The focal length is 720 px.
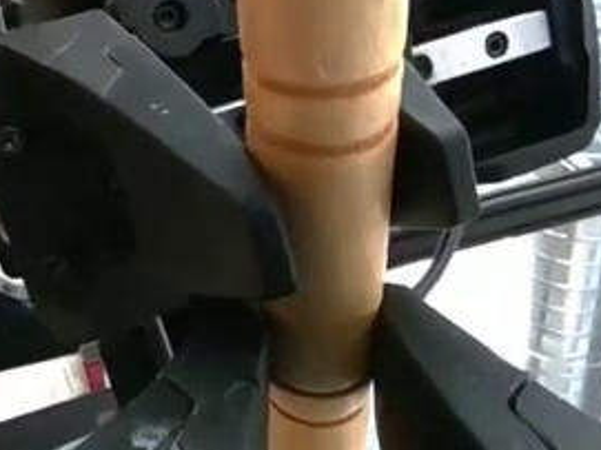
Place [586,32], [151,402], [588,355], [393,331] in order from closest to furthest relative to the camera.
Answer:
[151,402] → [393,331] → [586,32] → [588,355]

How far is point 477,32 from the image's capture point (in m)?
0.175

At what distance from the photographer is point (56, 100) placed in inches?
4.56

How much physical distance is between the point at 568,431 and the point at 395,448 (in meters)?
0.023

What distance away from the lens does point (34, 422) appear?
2286 mm

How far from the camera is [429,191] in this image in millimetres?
94

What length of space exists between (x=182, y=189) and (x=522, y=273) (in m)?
3.177

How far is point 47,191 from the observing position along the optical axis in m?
0.129

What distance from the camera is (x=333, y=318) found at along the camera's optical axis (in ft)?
0.316

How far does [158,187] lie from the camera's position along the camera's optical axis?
0.327ft

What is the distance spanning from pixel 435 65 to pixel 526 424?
0.398 feet

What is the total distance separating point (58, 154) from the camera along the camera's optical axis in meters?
0.125

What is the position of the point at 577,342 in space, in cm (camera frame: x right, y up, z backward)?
(108.3, -46.0, -292.8)

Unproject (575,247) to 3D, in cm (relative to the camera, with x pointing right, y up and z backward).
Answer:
(100.5, -7.9, -272.7)

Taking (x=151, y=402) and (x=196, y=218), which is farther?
(x=196, y=218)

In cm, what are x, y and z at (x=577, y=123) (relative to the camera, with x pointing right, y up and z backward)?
(6.8, 2.5, -18.1)

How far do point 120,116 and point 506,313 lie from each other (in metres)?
3.305

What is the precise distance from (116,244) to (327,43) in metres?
0.064

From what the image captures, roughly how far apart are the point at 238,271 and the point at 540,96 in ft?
0.397

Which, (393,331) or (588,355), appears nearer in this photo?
(393,331)

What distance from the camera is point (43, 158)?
126mm

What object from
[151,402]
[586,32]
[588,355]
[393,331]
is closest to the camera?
[151,402]

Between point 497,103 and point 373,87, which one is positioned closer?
point 373,87
